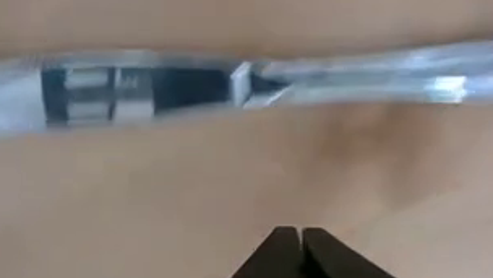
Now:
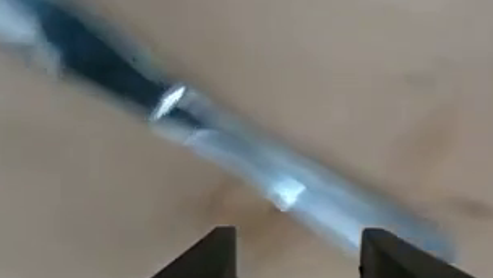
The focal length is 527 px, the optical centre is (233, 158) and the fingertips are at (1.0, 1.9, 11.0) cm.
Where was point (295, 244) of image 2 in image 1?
[439, 125]
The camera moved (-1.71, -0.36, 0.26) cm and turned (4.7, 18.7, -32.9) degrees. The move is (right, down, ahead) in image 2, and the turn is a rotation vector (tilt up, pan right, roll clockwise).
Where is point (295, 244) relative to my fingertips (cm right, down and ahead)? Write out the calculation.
Same point in image 1: (439, 125)
Lens distortion: small
With the camera's turn undone = (439, 125) rotated by (-4.7, -18.7, 32.9) degrees = (241, 231)
Shift in x = 241 - 295 = -54 px
Pixels from centre = 241 - 233 = 8 px
Depth = (focal length * move right - pixels from centre * move ahead) / shift = (527 * (-1.71) - 8 * 0.26) / (-54) = (-901.17 - 2.08) / (-54) = -903.25 / (-54) = 16.7 cm
Right of the camera = (x - centre x) * depth / focal length = (295 - 233) * 16.7 / 527 = 2.0 cm
Down from the camera = (y - centre y) * depth / focal length = (244 - 158) * 16.7 / 527 = 2.7 cm
From the fingertips = (right, down, depth) - fingertips = (2.0, 2.7, 16.7) - (1.0, 1.9, 11.0) = (1.0, 0.8, 5.7) cm
Would closing now pinch that exact spot? no
